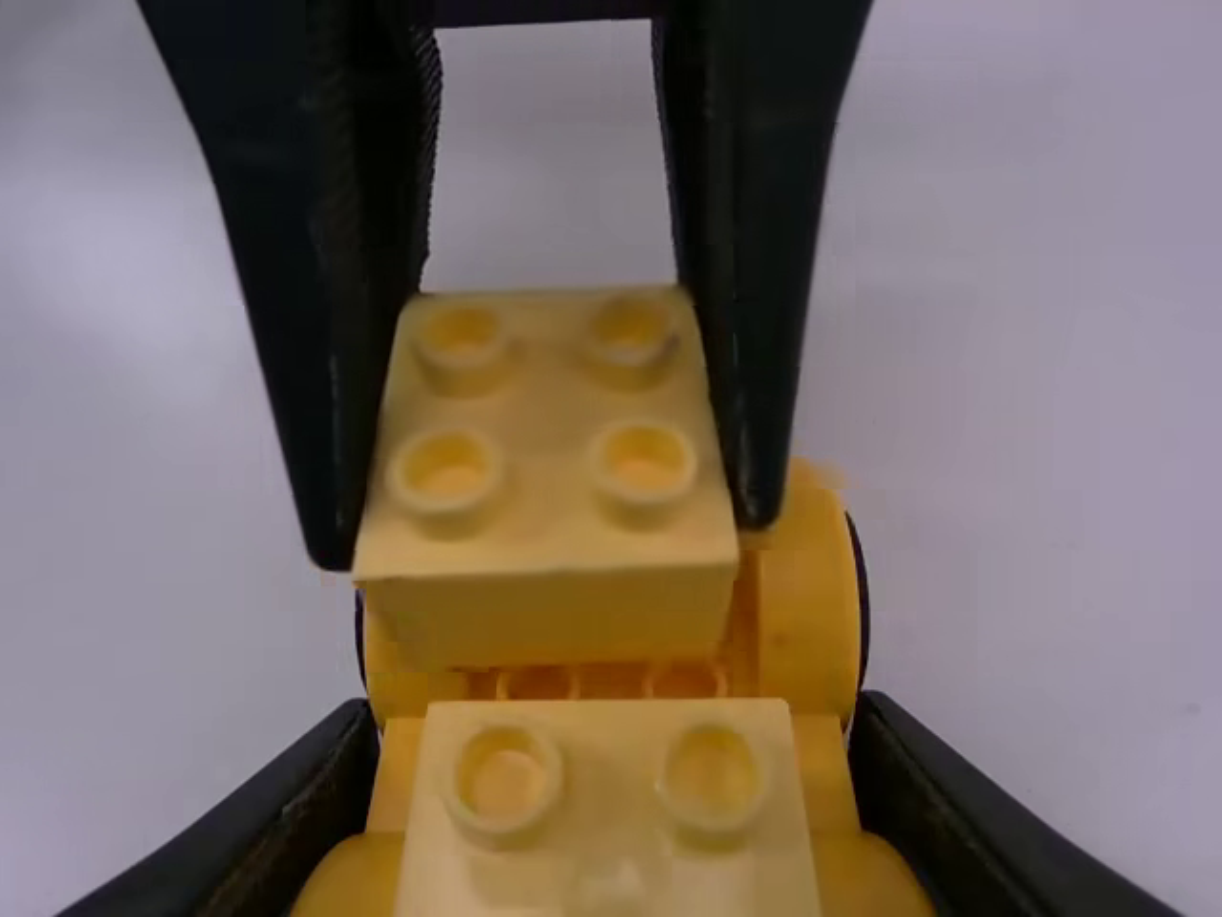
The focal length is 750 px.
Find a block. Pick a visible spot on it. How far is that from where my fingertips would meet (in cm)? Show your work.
Where the fingertips would meet: at (618, 742), depth ≈ 9.5 cm
Block: at (554, 807), depth ≈ 5.9 cm
Forward = object depth - fingertip depth = 5.9 - 9.5 = -3.6 cm
Right of the fingertips ≈ -0.5 cm
Down from the fingertips ≈ -0.8 cm
Distance = √(forward² + right² + down²) = √((-3.6)² + (-0.5)² + (-0.8)²) = 3.7 cm
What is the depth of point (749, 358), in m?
0.065
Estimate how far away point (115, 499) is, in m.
0.135
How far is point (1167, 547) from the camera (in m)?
0.116
